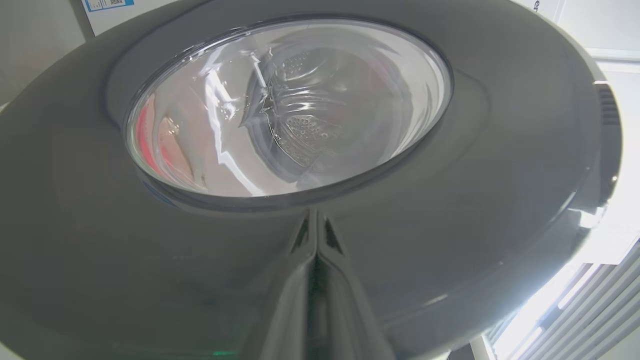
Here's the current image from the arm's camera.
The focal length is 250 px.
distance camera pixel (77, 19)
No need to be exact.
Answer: 37 cm
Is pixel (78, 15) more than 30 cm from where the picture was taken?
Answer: yes
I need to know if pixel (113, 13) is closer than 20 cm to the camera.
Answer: no
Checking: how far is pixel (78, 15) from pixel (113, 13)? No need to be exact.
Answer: 7 cm
